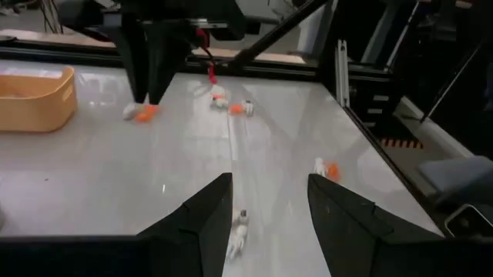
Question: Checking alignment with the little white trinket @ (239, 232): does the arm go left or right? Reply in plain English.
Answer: To line up with the little white trinket @ (239, 232), the gripper must shift left.

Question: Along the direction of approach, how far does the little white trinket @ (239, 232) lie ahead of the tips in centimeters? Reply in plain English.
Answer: Along the tool axis, the little white trinket @ (239, 232) sits beyond the tool tip by 11.3 centimeters.

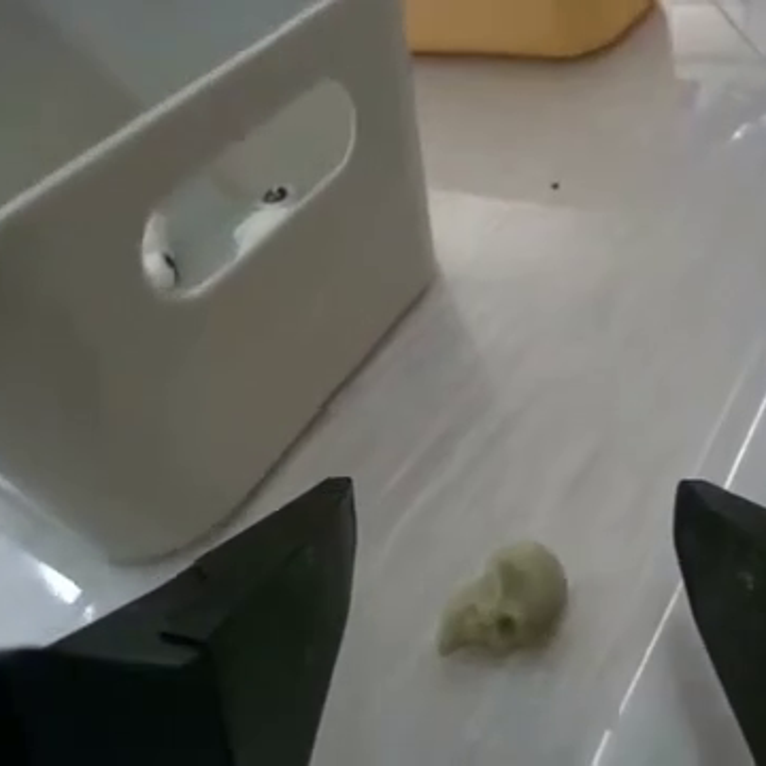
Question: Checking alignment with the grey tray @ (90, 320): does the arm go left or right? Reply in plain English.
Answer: To line up with the grey tray, the gripper must shift left.

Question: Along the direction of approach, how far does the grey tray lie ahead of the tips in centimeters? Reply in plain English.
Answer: Along the tool axis, the grey tray sits beyond the tool tip by 0.8 centimeters.

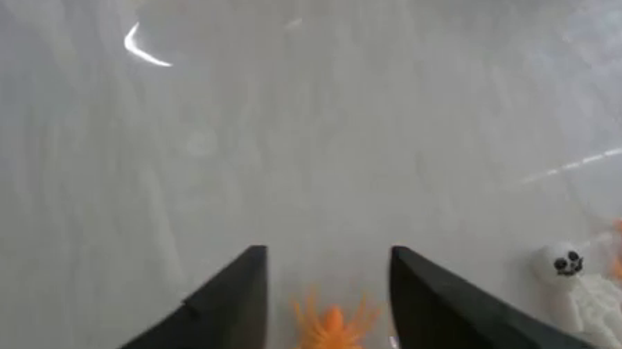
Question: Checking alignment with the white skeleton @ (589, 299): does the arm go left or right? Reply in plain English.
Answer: To line up with the white skeleton @ (589, 299), the gripper must shift right.

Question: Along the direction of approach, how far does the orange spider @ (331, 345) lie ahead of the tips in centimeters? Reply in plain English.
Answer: Along the tool axis, the orange spider @ (331, 345) sits beyond the tool tip by 1.3 centimeters.

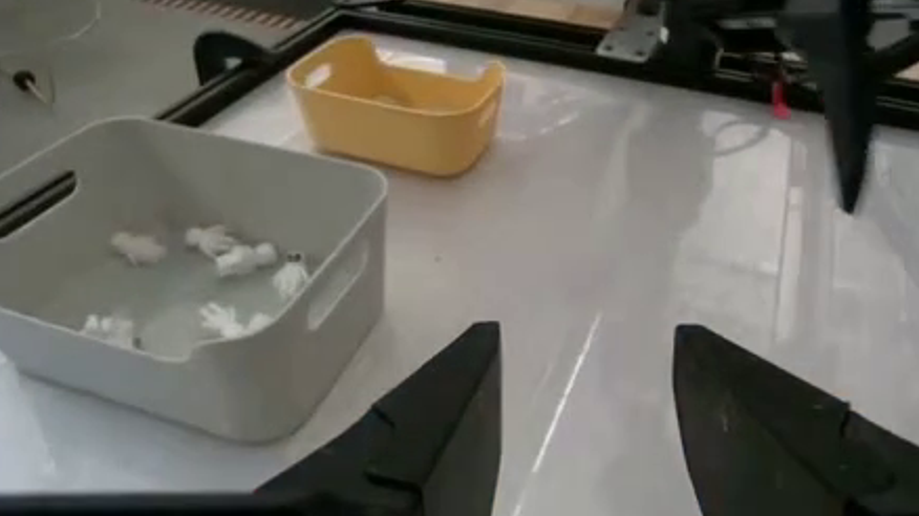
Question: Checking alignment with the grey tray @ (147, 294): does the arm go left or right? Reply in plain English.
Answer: To line up with the grey tray, the gripper must shift left.

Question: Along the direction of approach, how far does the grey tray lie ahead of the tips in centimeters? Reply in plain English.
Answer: Along the tool axis, the grey tray sits beyond the tool tip by 26.1 centimeters.

